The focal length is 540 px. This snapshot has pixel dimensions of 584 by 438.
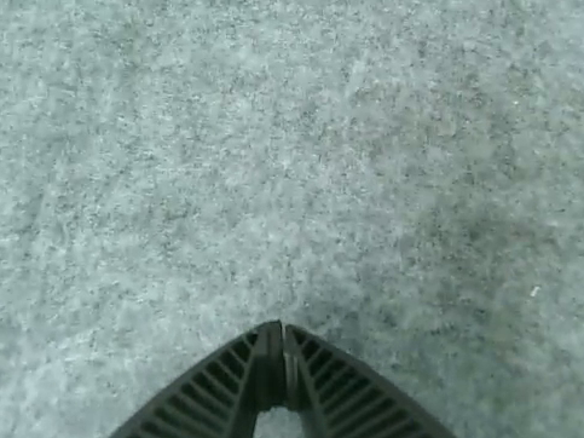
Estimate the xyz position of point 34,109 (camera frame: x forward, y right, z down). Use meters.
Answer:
(0.179, -0.082, -0.035)

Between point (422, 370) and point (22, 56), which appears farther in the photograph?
point (22, 56)

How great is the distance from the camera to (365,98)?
0.180m

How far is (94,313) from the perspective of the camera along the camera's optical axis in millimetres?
158

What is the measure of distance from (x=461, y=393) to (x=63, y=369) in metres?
0.111

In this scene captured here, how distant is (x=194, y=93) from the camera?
7.13 inches

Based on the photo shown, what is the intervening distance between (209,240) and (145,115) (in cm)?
4.7

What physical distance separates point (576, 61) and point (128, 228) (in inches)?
6.14

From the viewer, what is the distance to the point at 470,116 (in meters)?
0.177

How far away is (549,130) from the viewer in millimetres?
175

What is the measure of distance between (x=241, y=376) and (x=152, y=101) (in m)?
0.105

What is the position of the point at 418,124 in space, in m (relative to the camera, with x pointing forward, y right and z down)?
(0.177, 0.041, -0.031)

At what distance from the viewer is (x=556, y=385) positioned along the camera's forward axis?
150 millimetres

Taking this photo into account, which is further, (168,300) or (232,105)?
(232,105)

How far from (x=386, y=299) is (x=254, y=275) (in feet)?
0.130

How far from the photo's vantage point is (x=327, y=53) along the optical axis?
18.5 centimetres

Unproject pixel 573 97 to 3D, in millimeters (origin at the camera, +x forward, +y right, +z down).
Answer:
(179, 93, -40)

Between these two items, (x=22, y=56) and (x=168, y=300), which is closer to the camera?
(x=168, y=300)

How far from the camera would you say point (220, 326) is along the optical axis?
0.156m

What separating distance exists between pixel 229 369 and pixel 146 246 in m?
0.066

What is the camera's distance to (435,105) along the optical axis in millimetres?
178
